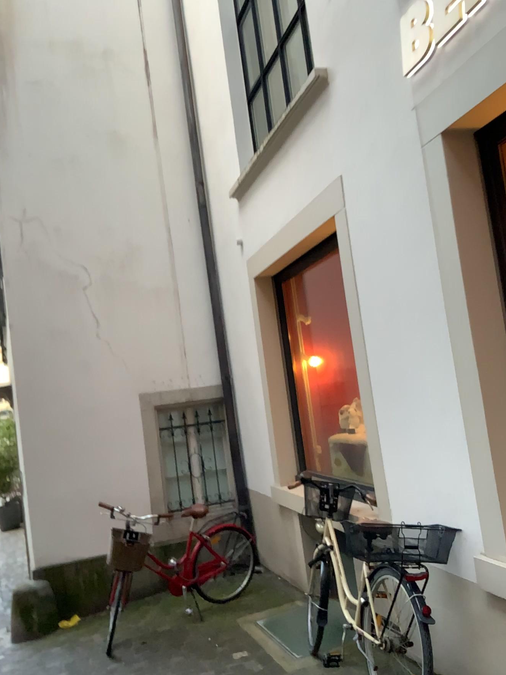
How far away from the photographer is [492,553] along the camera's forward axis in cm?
276

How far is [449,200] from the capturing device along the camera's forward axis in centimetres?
282

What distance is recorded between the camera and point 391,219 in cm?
329

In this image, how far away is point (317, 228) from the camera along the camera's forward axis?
421cm

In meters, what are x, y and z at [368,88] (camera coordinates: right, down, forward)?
(0.63, -1.37, 3.38)

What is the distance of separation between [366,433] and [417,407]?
1.98 ft

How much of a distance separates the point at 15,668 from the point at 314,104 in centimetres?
462

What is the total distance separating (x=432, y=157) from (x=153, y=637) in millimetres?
4092

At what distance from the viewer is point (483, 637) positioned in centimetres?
286

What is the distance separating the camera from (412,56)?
296cm

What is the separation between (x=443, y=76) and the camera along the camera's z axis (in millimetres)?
2728

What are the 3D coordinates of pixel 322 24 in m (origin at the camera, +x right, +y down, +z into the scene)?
(0.43, -1.92, 3.79)

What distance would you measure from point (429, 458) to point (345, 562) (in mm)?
832

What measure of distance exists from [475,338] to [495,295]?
22cm

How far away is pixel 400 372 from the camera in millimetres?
3359

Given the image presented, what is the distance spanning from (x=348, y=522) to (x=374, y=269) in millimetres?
1428

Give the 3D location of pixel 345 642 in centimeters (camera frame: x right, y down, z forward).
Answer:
(58, 189, 380)

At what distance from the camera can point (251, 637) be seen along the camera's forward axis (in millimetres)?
4427
